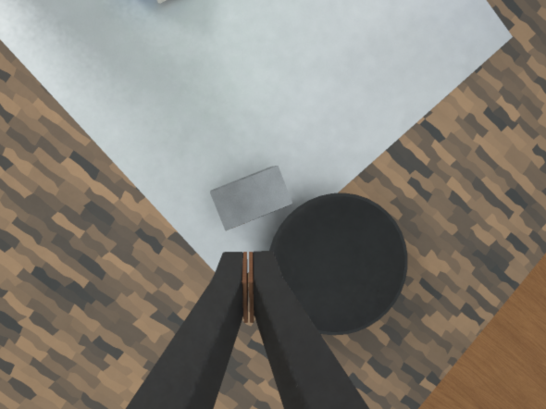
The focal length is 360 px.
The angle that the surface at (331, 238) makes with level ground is 0°.
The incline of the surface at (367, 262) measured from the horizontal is 31°.
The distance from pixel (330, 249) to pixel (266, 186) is 0.102 meters.
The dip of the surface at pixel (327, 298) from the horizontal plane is 32°.
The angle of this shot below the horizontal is 80°.
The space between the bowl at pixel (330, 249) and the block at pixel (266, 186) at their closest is 0.006 meters.
